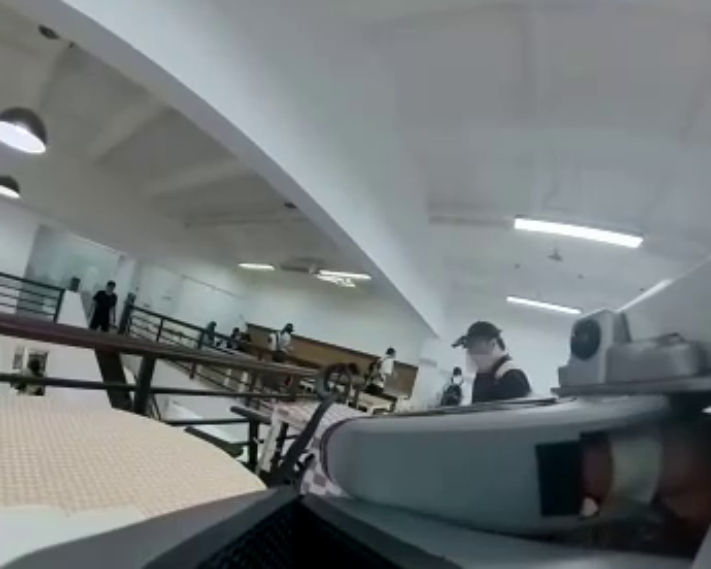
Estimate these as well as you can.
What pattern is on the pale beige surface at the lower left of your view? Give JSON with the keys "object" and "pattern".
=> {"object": "pale beige surface at the lower left", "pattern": "fine grid or small checks"}
How much depth separates the spot at (x=60, y=532) from the spot at (x=520, y=289), in m?
=> The gap is 6.18 m.
I wonder if the spot at (x=104, y=464) is further away from the camera than the spot at (x=242, y=153). True or false?
=> False
From where this photo was taken, how far away is the spot at (x=248, y=198), in m?
=> Roughly 5.91 m from the viewpoint.
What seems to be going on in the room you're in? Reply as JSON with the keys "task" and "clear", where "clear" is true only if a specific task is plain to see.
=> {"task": "several people standing or working around a large indoor space with railings", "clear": false}
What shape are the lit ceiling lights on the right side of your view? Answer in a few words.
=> Long, straight and narrow
Any idea how far the spot at (x=520, y=289) is from the spot at (x=60, y=532), in m?
=> It comes to 7.36 m.
